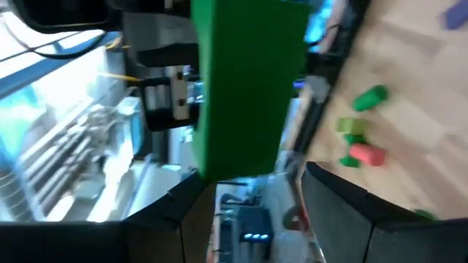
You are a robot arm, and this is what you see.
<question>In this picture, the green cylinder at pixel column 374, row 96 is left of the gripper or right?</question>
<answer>right</answer>
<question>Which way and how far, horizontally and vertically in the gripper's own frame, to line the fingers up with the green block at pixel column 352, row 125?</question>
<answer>20.9 cm to the right, then 8.3 cm down</answer>
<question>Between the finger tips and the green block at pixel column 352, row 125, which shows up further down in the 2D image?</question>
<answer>the finger tips</answer>
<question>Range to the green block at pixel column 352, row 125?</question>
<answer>44.9 cm</answer>
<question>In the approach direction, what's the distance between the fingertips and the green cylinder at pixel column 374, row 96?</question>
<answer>29.7 cm</answer>
